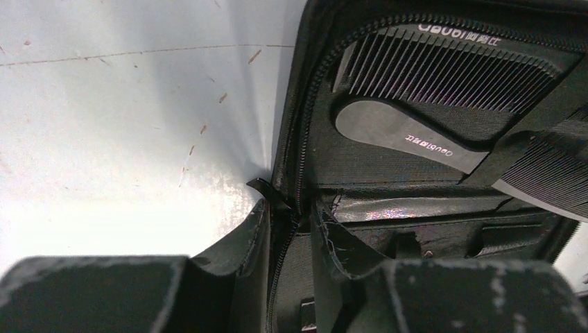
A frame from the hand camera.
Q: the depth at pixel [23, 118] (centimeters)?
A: 9.8 centimeters.
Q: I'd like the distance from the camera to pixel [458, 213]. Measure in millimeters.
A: Roughly 176 millimeters.
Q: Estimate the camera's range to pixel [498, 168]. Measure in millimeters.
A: It's 151 millimeters away.
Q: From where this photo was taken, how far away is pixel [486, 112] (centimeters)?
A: Estimated at 12.3 centimeters.
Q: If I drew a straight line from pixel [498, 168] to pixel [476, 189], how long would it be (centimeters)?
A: They're about 1.9 centimeters apart.
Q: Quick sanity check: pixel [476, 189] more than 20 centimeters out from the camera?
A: No
